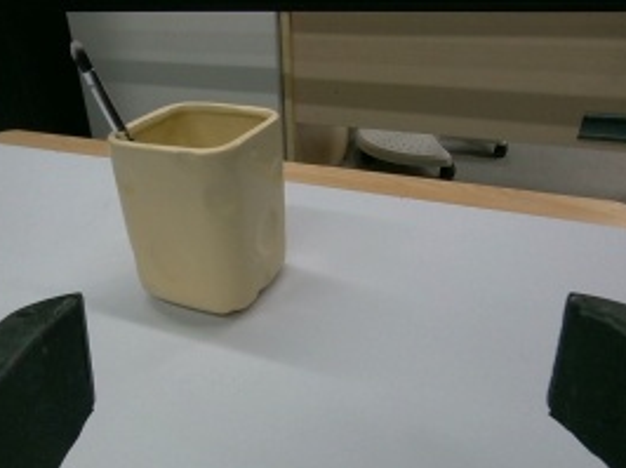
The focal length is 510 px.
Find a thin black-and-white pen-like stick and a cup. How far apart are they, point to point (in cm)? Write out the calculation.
Thin black-and-white pen-like stick: at (78, 55), depth ≈ 26.2 cm
Cup: at (196, 168), depth ≈ 25.9 cm
Offset across the image ≈ 8.6 cm
Depth offset = 26.2 − 25.9 = 0.3 cm
Straight-line distance = √(offset across the image² + depth offset²) = √(8.6² + 0.3²) = 8.6 cm
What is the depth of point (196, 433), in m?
0.246
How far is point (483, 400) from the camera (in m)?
0.253
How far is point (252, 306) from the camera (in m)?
0.328
